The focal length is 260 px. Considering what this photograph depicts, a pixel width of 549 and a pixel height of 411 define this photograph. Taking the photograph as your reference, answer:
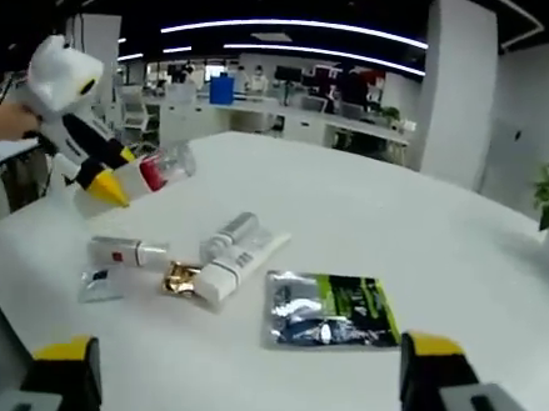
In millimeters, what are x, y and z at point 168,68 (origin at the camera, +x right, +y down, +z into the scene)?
(-2074, -2848, 4507)

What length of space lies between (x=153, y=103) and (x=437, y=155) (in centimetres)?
325.8

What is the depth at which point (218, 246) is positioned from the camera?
33.3cm

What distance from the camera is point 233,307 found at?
10.55 inches

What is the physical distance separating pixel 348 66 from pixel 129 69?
4.40m

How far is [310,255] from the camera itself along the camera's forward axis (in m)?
0.38

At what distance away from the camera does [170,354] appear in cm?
20.0

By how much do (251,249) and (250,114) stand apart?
3.23 metres

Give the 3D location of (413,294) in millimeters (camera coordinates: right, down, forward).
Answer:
(196, 119, 315)

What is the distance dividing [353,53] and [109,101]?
434.2 centimetres

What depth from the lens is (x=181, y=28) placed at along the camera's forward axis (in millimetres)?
4053

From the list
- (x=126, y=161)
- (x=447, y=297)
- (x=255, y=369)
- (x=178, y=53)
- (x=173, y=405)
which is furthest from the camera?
(x=178, y=53)

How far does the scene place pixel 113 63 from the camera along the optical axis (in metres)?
3.38

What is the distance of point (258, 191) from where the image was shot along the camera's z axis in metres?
0.57

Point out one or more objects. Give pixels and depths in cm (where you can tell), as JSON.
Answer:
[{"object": "red band", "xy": [151, 174]}, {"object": "small clear sachet", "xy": [101, 284]}, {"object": "gold sachet", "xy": [181, 280], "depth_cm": 29.1}, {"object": "silver tube", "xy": [233, 230], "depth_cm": 36.2}, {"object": "white tube", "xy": [239, 267], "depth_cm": 29.2}]

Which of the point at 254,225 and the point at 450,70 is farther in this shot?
the point at 450,70

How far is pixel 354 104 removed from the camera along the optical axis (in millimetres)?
3522

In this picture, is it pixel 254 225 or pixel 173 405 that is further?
pixel 254 225
